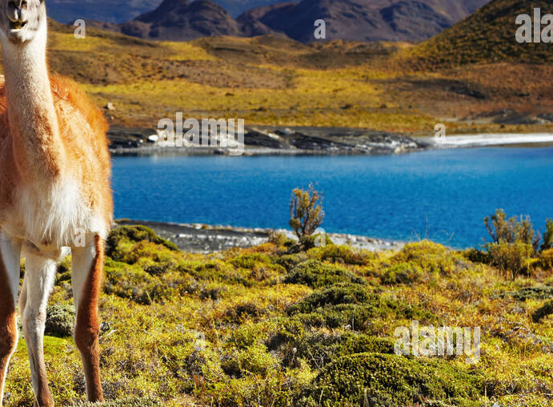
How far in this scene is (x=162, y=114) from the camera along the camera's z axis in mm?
62609

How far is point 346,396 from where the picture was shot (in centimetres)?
580

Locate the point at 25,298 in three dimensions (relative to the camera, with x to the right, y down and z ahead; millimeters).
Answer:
(-1859, 706, 5162)

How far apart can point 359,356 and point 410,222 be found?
22462 millimetres

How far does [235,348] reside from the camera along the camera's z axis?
25.3 feet

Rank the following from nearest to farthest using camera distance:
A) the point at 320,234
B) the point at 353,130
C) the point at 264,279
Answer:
1. the point at 264,279
2. the point at 320,234
3. the point at 353,130

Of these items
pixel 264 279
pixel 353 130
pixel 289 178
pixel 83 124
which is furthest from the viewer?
pixel 353 130

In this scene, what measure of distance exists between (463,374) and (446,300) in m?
4.38

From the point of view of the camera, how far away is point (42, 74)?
13.9 ft

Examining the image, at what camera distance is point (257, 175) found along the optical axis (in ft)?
137

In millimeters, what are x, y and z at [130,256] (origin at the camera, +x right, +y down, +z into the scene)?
(-3185, 1160, 15347)

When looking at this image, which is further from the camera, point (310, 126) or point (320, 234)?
point (310, 126)

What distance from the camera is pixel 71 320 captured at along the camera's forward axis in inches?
327

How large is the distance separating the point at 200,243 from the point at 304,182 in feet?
55.9

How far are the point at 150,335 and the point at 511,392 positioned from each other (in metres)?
3.80

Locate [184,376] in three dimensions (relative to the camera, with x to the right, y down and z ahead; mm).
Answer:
(-866, 1612, 6701)

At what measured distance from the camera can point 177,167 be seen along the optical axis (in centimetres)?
4466

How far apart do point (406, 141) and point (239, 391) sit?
53067 millimetres

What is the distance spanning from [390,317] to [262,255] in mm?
6485

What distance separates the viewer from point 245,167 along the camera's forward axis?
4511cm

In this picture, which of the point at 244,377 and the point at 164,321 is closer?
the point at 244,377

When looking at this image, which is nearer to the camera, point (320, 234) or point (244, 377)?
point (244, 377)

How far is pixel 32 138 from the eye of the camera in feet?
13.9
